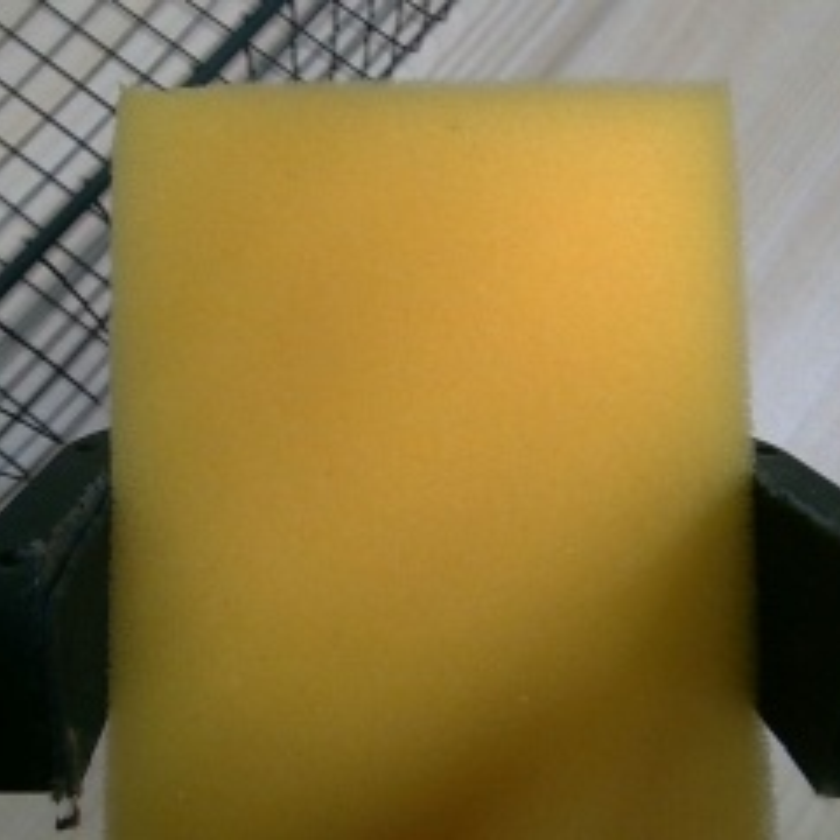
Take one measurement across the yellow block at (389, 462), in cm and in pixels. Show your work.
True size ≈ 6.6 cm
Edges: (113, 462), (750, 462)
Size in pixels = 750 − 113 = 637 px
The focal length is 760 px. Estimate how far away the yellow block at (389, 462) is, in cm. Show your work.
Depth = focal length × true size ÷ size in pixels = 760 × 6.6 ÷ 637 = 7.9 cm
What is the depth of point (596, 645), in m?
0.076
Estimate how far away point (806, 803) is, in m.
0.185
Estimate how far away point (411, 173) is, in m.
0.077
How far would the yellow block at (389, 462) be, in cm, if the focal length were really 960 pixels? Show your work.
Depth = focal length × true size ÷ size in pixels = 960 × 6.6 ÷ 637 = 9.9 cm
